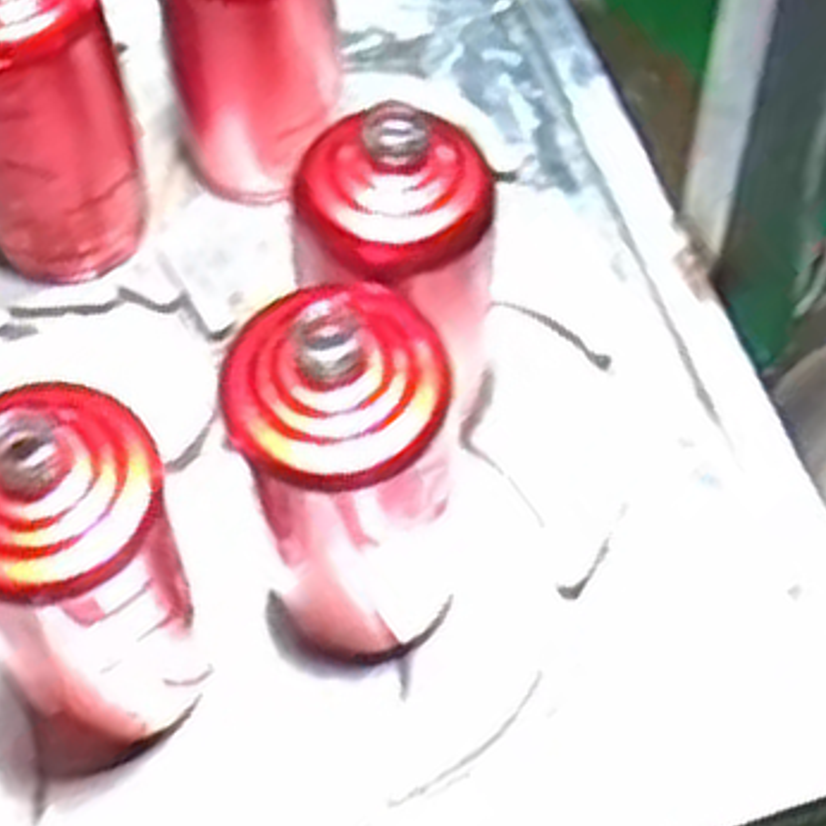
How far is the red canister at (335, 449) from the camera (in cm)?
66.3
